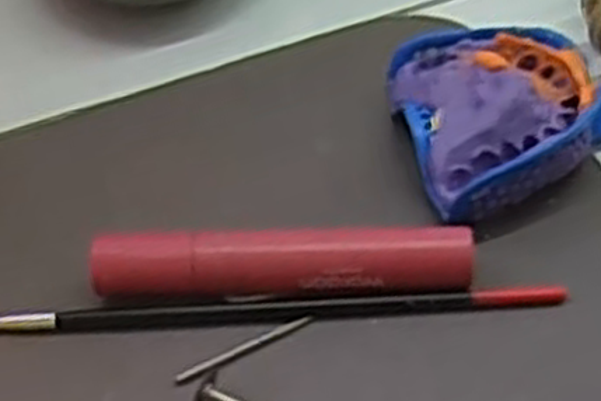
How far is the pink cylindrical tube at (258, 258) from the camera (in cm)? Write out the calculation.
Endpoints: (89, 268), (476, 258)
Real size ≈ 10.8 cm
Size in pixels = √((476 − 89)² + (268 − 258)²) = 387 px
Focal length ≈ 1040 px
Distance = focal length × real size ÷ size in pixels = 1040 × 10.8 ÷ 387 = 29.0 cm
